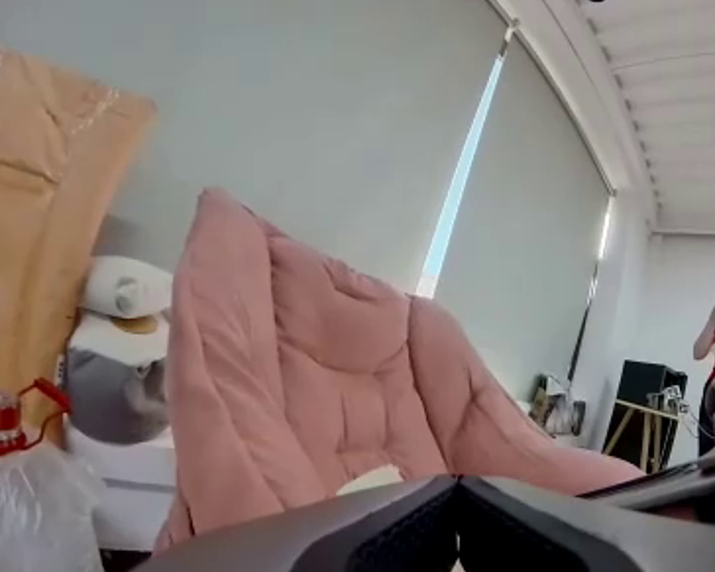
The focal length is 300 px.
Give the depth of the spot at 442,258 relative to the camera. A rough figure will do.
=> around 111 centimeters
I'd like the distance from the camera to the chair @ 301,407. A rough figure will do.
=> around 40 centimeters
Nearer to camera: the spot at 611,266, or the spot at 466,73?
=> the spot at 466,73
